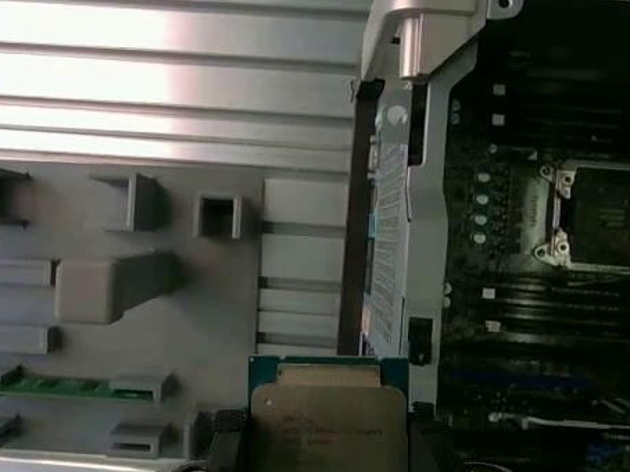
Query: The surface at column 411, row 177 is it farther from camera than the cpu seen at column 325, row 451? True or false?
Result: True
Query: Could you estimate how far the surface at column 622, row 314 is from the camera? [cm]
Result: 38.1cm
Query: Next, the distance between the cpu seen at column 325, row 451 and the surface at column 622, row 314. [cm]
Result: 30.8cm
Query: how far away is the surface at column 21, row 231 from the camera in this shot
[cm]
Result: 38.9cm
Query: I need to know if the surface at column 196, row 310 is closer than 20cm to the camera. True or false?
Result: False
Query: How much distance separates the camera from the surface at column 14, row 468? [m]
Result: 0.396m
